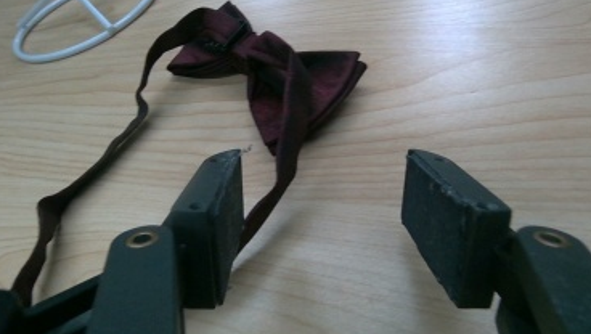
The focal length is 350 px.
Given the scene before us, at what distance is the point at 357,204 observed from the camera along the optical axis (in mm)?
132

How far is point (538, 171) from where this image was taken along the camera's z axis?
0.123 m

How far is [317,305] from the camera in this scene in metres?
0.114

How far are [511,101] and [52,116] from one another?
0.256 metres

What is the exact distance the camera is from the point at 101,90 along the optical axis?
0.735 ft

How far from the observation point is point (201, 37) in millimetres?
190

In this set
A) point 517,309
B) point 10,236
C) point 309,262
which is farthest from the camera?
point 10,236

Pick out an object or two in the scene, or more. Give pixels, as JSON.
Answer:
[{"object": "dark red fabric bow tie", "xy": [278, 69]}]

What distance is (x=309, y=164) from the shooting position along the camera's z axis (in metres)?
0.149

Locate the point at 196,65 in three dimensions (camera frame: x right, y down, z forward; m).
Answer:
(-0.056, -0.058, 0.197)

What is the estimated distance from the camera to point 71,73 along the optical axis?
0.816 feet

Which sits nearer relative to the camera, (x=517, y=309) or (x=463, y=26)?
(x=517, y=309)

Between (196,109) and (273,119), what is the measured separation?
54 millimetres

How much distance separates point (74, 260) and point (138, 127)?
0.248 ft

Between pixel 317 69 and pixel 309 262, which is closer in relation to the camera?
pixel 309 262

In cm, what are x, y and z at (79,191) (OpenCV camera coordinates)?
(-10.7, 1.2, 17.3)

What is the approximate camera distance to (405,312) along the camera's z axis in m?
0.106

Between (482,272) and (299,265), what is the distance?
6.5cm
